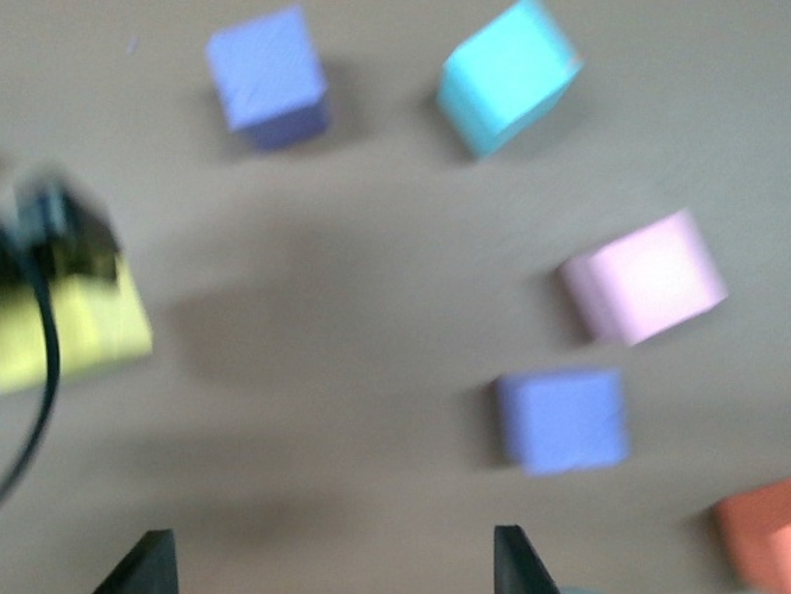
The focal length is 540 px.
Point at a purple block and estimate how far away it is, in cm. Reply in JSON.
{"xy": [264, 63], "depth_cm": 34.2}
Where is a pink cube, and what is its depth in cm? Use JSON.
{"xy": [653, 278], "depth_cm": 34.0}
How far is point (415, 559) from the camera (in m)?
0.404
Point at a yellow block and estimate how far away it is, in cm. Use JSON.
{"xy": [99, 315], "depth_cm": 25.5}
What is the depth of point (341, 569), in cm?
40.5
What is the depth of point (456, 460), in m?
0.403
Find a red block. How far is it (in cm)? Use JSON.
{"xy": [767, 523], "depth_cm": 34.8}
